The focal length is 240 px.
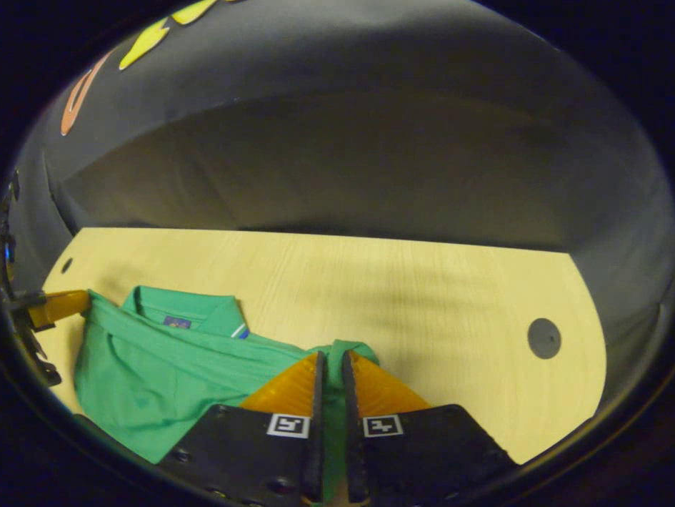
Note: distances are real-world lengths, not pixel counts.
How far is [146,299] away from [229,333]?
12.3cm

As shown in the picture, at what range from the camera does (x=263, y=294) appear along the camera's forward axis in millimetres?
205

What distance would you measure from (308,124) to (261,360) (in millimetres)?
219

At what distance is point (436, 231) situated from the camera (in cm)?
25.3

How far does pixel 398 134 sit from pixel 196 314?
25.3 centimetres

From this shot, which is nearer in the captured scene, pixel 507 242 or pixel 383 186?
pixel 383 186

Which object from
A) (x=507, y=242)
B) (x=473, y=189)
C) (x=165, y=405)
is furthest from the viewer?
(x=507, y=242)

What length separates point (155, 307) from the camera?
0.609ft

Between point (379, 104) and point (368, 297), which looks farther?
point (368, 297)

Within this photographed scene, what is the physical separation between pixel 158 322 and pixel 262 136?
0.738ft

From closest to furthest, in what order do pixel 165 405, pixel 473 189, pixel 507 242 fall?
1. pixel 165 405
2. pixel 473 189
3. pixel 507 242

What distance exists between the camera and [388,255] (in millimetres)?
236

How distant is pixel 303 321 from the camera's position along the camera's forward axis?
18.6 centimetres

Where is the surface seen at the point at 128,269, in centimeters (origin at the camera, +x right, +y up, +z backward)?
(-29.2, -1.7, -23.1)

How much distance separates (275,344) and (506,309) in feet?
0.713

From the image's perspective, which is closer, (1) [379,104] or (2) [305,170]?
(1) [379,104]

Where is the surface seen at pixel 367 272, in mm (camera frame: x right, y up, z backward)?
(29, -19, -221)

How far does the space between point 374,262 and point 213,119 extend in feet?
0.743

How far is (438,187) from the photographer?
8.06 inches

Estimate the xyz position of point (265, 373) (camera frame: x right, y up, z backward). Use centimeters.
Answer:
(-5.3, -9.9, -14.6)

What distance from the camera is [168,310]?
0.185 metres

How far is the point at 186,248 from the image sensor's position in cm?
25.6

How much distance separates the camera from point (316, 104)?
0.504 ft
